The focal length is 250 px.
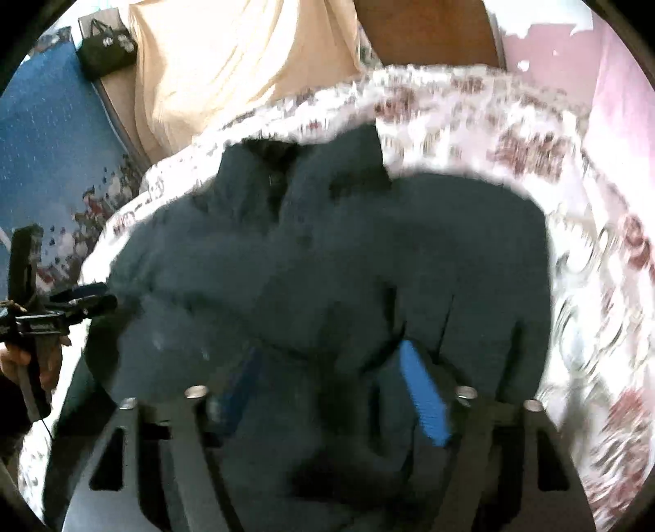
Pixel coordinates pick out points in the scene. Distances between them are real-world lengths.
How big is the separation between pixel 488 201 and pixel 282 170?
0.244 meters

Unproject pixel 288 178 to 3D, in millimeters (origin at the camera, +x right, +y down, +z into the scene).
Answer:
(-49, -123, 292)

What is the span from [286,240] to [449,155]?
0.887ft

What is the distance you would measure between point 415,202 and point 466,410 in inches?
6.56

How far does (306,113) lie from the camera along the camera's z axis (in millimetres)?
659

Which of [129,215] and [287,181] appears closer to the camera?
[287,181]

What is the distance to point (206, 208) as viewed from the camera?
0.292 m

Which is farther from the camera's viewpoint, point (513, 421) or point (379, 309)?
point (379, 309)

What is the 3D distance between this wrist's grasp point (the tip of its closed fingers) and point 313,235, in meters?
0.115

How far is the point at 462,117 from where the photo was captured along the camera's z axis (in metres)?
0.369

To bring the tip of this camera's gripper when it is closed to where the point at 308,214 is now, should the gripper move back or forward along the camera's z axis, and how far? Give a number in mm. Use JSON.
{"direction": "forward", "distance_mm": 116}

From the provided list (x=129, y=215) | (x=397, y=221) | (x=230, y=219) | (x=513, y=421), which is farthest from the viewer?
(x=129, y=215)

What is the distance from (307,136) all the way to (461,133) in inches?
11.21

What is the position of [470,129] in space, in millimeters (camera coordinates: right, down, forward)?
(254, -267, 341)

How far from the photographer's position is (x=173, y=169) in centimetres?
49.0

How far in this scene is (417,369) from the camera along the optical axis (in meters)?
0.089

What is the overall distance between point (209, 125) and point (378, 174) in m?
0.965

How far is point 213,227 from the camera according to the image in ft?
0.894

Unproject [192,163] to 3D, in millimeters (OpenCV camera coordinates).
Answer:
(-334, -281, 508)

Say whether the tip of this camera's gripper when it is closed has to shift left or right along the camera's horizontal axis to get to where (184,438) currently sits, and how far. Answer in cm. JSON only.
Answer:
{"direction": "left", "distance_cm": 4.0}

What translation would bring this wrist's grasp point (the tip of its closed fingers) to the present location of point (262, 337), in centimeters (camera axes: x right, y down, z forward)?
(-4.6, 0.4, 3.7)

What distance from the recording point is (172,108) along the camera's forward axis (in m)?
0.766

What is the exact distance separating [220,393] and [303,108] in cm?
88.1

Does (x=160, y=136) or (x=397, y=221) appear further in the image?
(x=160, y=136)

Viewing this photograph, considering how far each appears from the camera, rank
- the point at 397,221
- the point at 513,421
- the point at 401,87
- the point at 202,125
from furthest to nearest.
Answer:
the point at 202,125, the point at 401,87, the point at 397,221, the point at 513,421

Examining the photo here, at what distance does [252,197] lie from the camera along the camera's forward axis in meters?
0.279

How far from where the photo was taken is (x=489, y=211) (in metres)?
0.155
